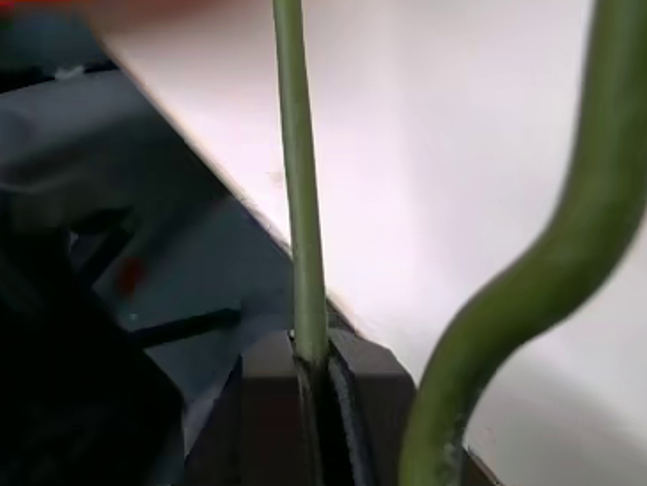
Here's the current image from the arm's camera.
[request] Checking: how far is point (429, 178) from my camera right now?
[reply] 0.145 meters
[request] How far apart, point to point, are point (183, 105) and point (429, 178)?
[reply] 0.066 meters
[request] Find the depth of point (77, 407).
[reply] 0.270 meters
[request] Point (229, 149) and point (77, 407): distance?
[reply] 0.156 meters
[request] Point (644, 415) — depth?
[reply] 0.122 meters
